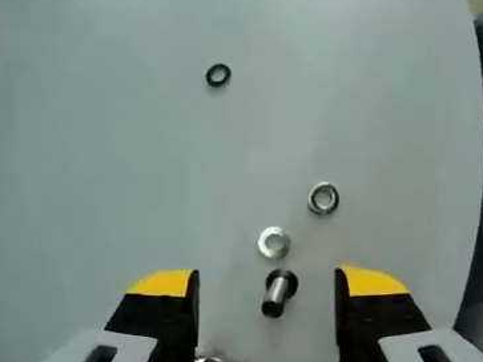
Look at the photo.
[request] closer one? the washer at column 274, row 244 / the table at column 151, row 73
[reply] The washer
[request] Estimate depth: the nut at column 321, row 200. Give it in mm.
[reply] ~170 mm
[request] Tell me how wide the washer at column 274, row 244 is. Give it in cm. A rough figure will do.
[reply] ~2 cm
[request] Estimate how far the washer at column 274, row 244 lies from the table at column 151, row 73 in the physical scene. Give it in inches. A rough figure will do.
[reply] ~6 in
